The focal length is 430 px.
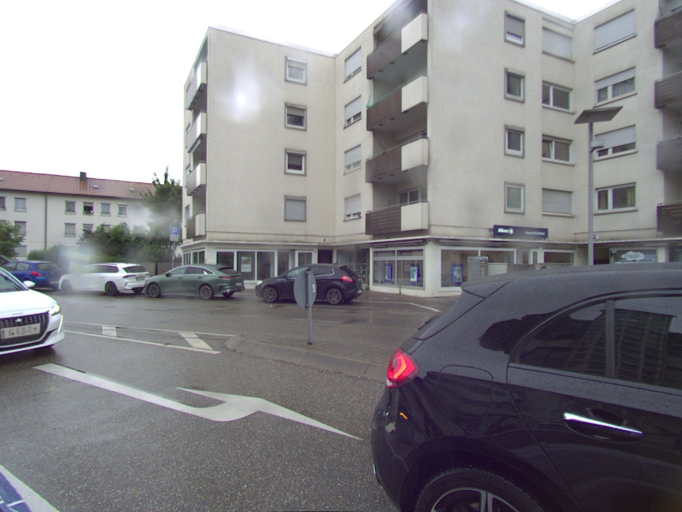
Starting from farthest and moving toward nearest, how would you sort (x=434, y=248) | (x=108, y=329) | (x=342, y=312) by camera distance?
(x=434, y=248) → (x=342, y=312) → (x=108, y=329)

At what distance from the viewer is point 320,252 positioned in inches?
1108

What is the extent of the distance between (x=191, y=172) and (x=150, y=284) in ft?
34.4

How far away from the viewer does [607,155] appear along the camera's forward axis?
73.8 feet

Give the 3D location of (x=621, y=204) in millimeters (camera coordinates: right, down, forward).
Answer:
(16321, -2939, 25787)

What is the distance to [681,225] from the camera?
63.5 feet

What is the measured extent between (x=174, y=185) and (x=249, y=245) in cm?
1739

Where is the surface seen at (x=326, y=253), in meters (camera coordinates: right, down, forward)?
(-1.04, -0.19, 29.94)

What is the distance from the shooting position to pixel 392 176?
21692 millimetres

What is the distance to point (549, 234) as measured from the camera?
73.9 ft

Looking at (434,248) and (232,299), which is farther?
(434,248)

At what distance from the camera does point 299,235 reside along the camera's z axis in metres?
25.8

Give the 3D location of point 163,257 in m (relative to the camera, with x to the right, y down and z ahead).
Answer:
(-15.43, 0.13, 36.01)

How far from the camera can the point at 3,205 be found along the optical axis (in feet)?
151

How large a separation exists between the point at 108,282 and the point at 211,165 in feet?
27.1

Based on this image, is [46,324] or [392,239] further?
[392,239]

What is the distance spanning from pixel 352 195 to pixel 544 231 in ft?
33.7

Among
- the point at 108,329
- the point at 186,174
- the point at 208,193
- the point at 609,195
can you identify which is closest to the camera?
the point at 108,329

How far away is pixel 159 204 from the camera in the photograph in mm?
37084

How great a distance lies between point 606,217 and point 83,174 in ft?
185

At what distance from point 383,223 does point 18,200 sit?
45.8 m

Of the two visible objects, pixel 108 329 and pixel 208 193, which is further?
pixel 208 193

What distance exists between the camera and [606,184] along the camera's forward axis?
73.4 feet
